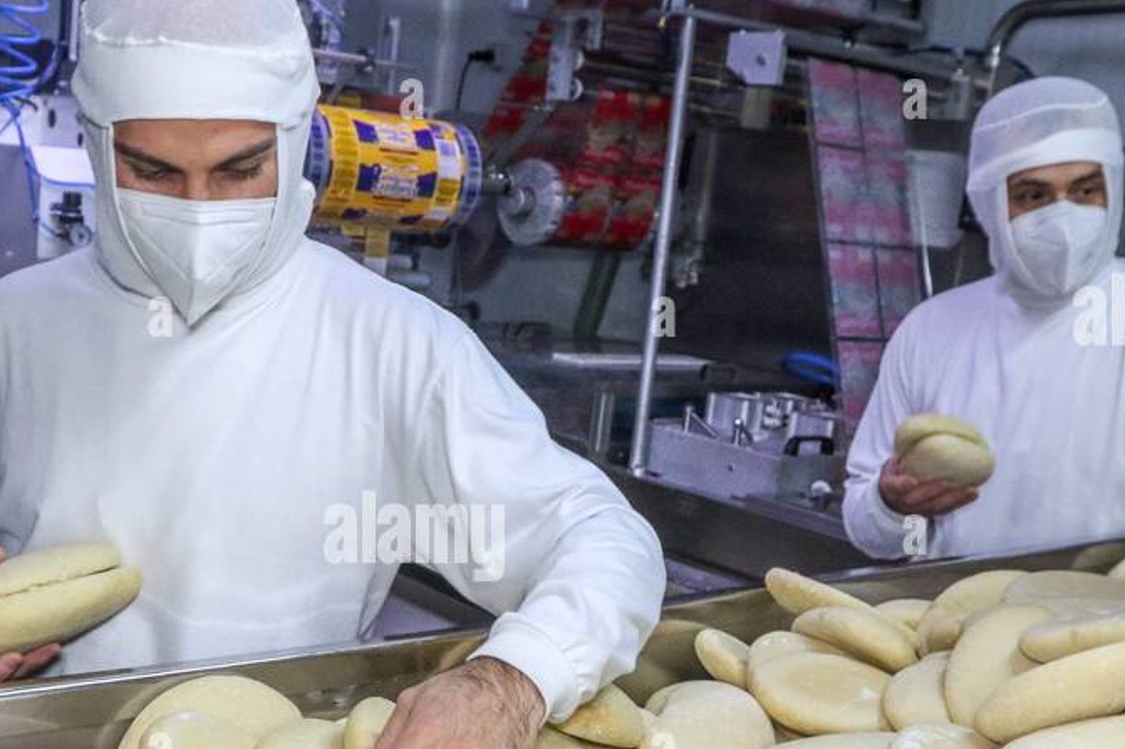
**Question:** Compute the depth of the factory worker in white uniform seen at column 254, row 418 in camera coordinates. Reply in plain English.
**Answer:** Looks like 1.6 metres.

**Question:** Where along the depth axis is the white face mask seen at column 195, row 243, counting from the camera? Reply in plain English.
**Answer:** Looks like 1.5 metres.

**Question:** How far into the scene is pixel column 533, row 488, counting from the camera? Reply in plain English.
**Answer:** It's roughly 1.6 metres from the lens.

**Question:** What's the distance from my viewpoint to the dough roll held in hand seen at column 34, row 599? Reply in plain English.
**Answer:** It's roughly 1.4 metres from the lens.

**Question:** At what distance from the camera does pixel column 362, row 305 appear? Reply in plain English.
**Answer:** The camera is 1.7 metres from pixel column 362, row 305.

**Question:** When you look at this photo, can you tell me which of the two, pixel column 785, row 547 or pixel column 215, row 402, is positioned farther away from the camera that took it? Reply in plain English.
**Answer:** pixel column 785, row 547

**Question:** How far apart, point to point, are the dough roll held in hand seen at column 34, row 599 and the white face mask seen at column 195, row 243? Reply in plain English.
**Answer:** 0.3 metres

